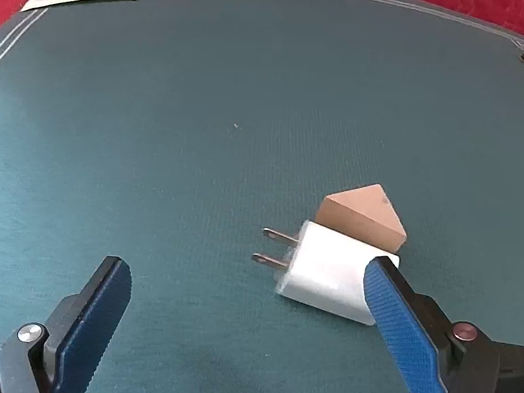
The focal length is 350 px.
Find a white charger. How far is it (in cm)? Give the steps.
Location: (325, 263)
Endpoints: (308, 304), (337, 231)
Size in the image = √((337 - 308)² + (304 - 231)²) = 79 px
True size ≈ 3.1 cm
Distance from the camera = focal length · true size / size in the image = 350 · 3.1 / 79 = 13.7 cm
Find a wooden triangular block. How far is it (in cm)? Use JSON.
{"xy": [362, 212], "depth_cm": 13.6}
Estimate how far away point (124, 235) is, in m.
0.15
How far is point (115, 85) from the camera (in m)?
0.23
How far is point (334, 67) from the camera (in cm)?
26.3
